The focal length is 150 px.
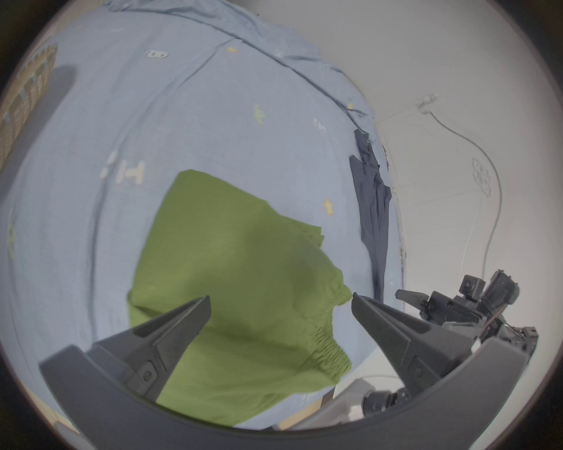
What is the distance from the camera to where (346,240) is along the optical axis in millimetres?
337

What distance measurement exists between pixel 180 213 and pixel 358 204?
0.435 metres

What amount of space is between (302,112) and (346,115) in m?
0.381

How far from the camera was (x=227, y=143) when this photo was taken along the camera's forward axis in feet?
0.630

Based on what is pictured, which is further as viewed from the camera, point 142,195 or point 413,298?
point 413,298

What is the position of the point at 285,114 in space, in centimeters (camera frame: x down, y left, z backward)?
(-23.9, -0.8, -28.4)

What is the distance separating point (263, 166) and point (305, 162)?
108 mm

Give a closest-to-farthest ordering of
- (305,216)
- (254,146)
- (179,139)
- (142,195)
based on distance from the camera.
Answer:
(142,195) → (179,139) → (254,146) → (305,216)

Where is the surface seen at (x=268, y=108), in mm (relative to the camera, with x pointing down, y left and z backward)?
(-231, 26, -256)

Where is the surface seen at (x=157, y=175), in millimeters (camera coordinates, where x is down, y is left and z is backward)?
(-54, 134, -132)

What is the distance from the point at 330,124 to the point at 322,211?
12.57 inches

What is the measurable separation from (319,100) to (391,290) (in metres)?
0.782

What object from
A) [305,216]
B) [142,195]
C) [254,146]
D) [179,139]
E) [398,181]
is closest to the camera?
[142,195]

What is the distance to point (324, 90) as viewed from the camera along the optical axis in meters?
0.443

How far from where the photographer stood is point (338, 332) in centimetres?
27.3

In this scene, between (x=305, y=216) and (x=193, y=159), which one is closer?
(x=193, y=159)

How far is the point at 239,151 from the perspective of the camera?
202 mm

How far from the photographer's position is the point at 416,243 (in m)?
0.650

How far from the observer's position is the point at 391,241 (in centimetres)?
59.6

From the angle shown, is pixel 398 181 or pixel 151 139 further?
pixel 398 181

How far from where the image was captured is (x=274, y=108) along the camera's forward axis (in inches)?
10.50

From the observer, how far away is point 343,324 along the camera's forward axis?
0.286 m

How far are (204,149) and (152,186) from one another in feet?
0.263
